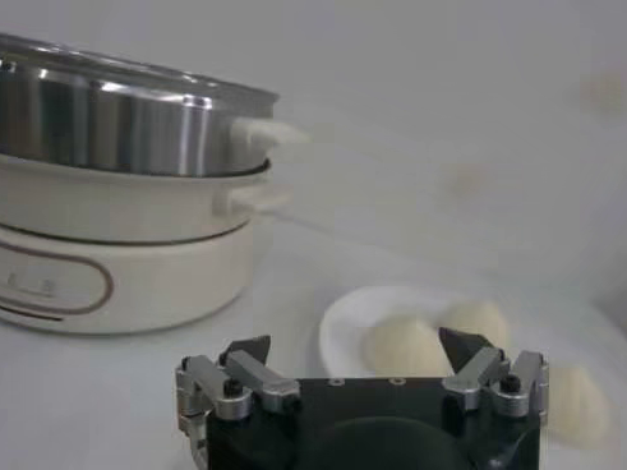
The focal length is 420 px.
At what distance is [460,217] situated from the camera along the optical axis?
683 mm

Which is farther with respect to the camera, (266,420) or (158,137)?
(158,137)

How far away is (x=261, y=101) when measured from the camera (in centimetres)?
37.9

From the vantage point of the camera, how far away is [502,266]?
2.240ft

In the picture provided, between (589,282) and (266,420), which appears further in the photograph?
(589,282)

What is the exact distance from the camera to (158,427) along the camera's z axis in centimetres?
29.6

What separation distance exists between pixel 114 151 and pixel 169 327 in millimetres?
174

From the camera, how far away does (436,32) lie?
2.108 feet

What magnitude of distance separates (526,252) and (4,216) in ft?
2.216

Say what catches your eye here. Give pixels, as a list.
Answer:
- baozi (402, 346)

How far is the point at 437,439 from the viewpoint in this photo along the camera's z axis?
12.7cm

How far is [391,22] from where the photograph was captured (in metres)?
0.664

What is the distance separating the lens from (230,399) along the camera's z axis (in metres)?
0.145

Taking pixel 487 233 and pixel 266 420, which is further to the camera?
pixel 487 233

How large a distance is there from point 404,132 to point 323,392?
58.5 cm

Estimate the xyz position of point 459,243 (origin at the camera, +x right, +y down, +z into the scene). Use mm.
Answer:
(245, 14, 692)

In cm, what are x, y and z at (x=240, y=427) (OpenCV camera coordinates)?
(-2.4, 6.4, 14.1)

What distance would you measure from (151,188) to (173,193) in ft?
0.055
